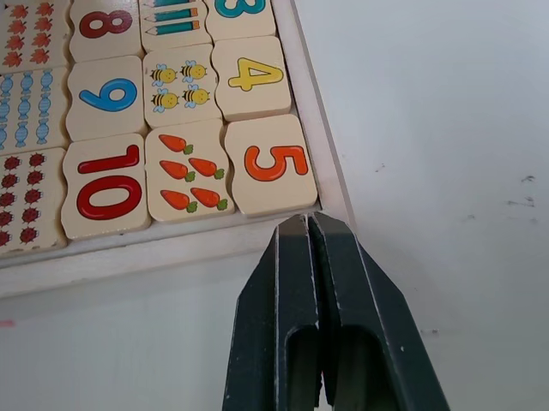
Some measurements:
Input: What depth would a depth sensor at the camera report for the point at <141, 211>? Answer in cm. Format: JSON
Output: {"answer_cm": 11.0}
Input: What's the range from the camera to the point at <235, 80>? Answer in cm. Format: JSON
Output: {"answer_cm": 12.9}
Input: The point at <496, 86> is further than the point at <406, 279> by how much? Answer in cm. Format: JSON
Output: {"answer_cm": 2.5}
